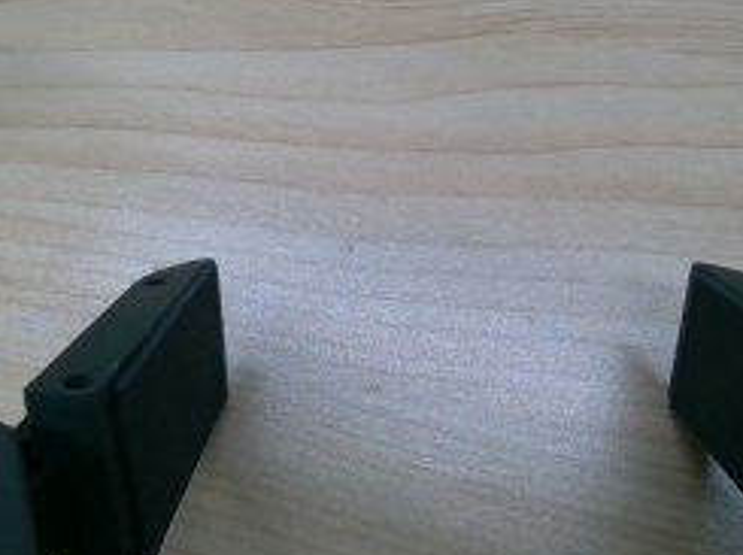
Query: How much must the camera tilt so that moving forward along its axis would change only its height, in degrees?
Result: 29
